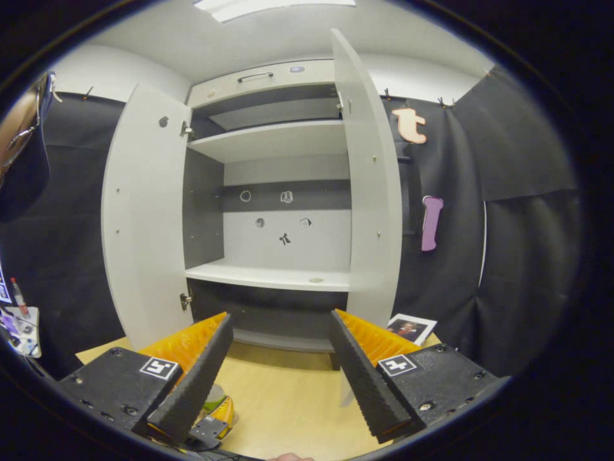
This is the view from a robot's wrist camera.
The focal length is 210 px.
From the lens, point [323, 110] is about 59 centimeters away.
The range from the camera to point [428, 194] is 87 centimeters.
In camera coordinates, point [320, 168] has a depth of 70 centimeters.
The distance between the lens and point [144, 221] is 37 centimeters.
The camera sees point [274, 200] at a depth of 73 centimeters.
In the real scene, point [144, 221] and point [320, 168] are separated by 59 centimeters, point to point.
